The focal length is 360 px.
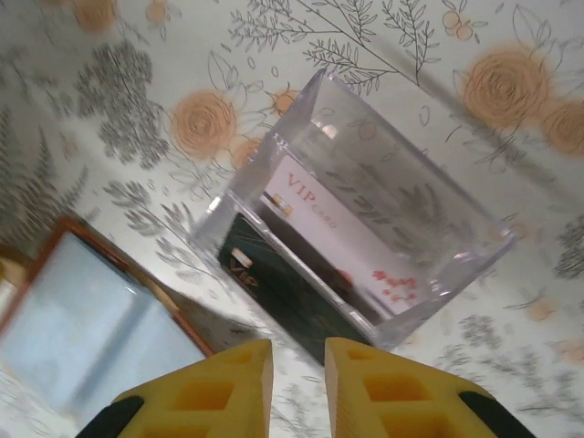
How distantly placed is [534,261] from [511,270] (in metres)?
0.013

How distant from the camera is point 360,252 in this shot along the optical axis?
15.6 cm

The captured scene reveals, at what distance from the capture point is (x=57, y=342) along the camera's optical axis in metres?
0.221

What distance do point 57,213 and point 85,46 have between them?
0.110m

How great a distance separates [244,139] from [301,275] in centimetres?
9.4

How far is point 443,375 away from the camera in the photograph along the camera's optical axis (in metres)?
0.069

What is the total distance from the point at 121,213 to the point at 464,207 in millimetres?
207

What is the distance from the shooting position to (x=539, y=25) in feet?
0.621

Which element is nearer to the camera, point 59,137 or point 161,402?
point 161,402

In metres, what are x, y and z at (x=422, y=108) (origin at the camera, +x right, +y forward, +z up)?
(0.071, 0.199, 0.062)

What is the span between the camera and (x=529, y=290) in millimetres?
191

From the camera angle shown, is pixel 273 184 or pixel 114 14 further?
pixel 114 14

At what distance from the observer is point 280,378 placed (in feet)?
0.696

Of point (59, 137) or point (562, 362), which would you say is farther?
point (59, 137)

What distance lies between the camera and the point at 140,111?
224 millimetres

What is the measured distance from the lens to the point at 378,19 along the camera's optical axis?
202 mm

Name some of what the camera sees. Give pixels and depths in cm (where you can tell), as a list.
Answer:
- small clear plastic tray (438, 214)
- pale card (347, 241): 15.6 cm
- dark card (284, 287): 17.4 cm

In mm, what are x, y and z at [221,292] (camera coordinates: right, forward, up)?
(-45, 217, -45)
